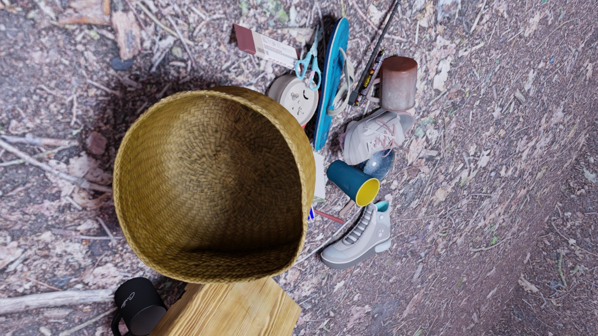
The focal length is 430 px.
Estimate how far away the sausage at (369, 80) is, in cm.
99.3
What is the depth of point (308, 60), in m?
0.826
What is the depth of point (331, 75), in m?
0.869
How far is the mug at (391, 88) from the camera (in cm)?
102.1
